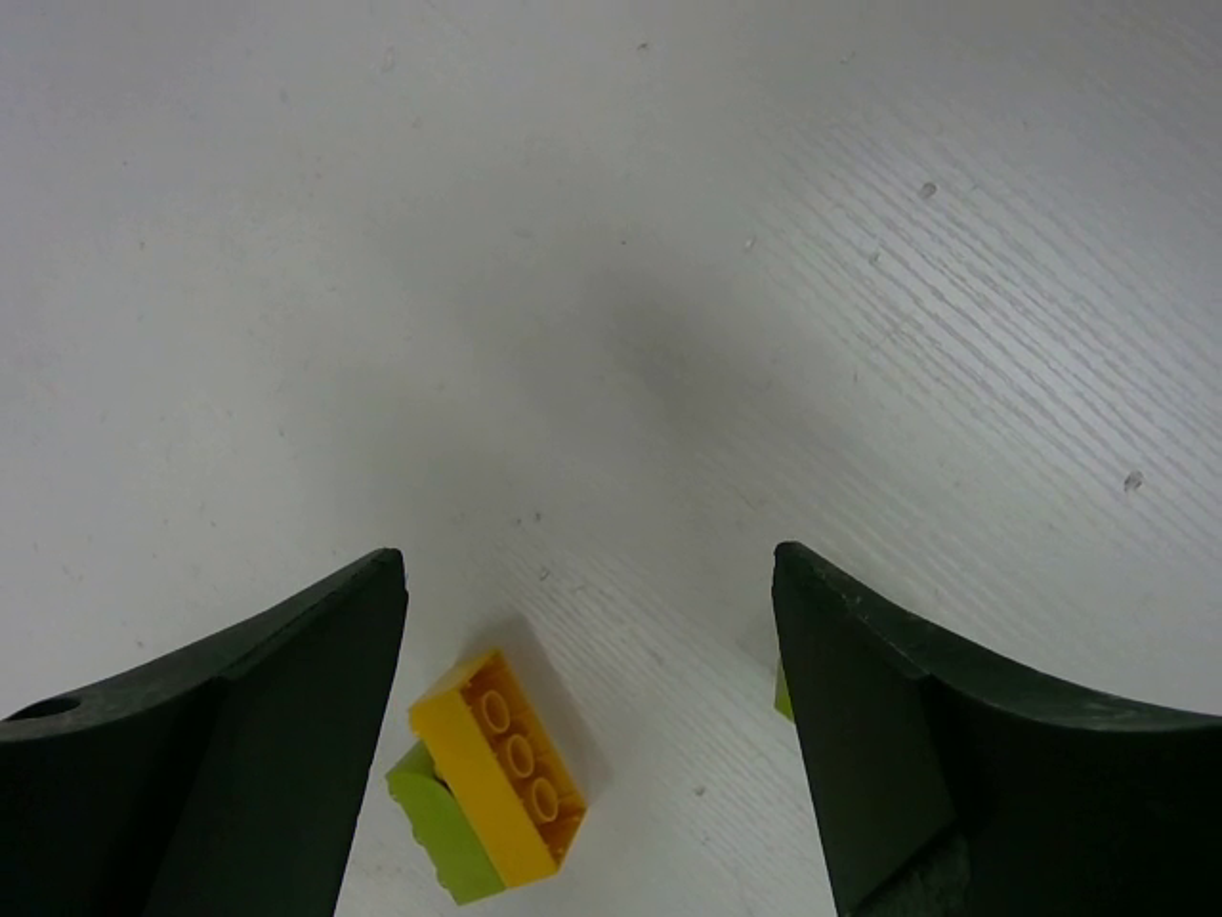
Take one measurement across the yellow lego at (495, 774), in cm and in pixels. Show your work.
Actual size ≈ 3.5 cm
Edge pixels: (455, 797), (550, 744)
Apparent size = √((550 - 455)² + (797 - 744)²) = 109 px
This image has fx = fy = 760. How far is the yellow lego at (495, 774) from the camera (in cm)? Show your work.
Depth = focal length × actual size / apparent size = 760 × 3.5 / 109 = 24.4 cm
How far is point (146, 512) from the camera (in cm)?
27.5
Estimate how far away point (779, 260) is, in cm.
20.5
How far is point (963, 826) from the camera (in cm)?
6.9
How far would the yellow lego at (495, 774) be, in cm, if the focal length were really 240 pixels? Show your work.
Depth = focal length × actual size / apparent size = 240 × 3.5 / 109 = 7.7 cm
